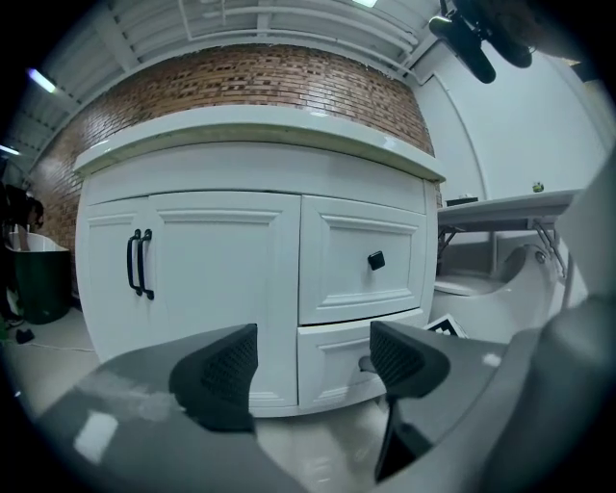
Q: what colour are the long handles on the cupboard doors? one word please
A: black
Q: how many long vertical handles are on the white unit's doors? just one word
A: two
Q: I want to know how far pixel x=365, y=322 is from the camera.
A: about 25.2 centimeters
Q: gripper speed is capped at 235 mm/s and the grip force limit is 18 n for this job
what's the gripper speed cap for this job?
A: 235 mm/s
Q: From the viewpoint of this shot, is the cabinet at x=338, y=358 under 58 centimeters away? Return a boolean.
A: true
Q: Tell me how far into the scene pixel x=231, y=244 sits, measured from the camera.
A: about 19.9 centimeters
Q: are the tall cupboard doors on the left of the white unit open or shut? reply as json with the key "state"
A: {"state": "shut"}
